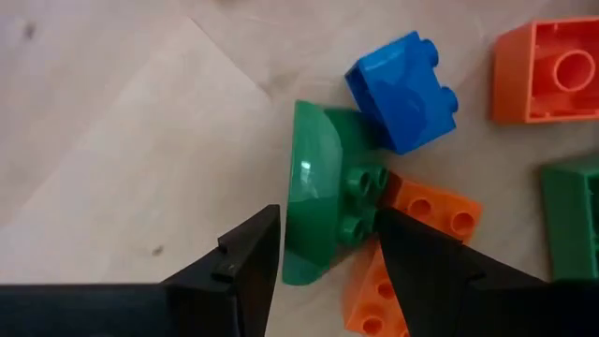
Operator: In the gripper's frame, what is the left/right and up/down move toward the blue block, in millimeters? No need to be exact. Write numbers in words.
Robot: right by nineteen millimetres and up by forty-eight millimetres
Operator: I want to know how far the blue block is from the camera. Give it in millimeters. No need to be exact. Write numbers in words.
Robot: eighty-seven millimetres
